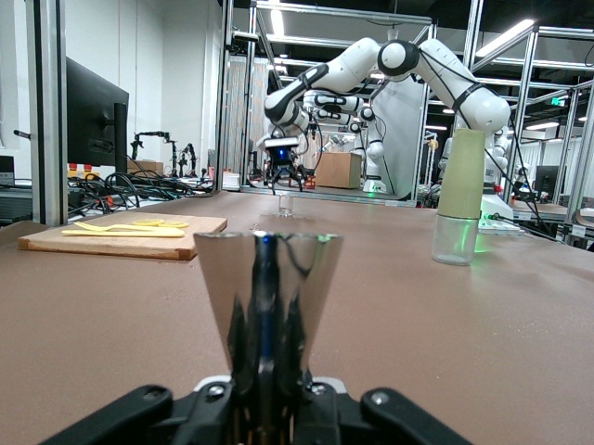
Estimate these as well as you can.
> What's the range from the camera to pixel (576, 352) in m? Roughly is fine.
Somewhere near 0.32 m.
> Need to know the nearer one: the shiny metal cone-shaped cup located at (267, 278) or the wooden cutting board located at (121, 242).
The shiny metal cone-shaped cup is nearer.
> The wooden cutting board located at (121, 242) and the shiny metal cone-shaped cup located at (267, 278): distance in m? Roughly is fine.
Looks like 0.50 m.
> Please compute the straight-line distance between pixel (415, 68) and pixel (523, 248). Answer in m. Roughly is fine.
It comes to 0.59 m.
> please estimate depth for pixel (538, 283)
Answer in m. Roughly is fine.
Depth: 0.55 m.
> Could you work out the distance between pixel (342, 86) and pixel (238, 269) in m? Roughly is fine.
Best guess: 1.17 m.
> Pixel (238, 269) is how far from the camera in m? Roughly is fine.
Depth: 0.09 m.
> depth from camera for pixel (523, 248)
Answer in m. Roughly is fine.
Roughly 0.84 m from the viewpoint.
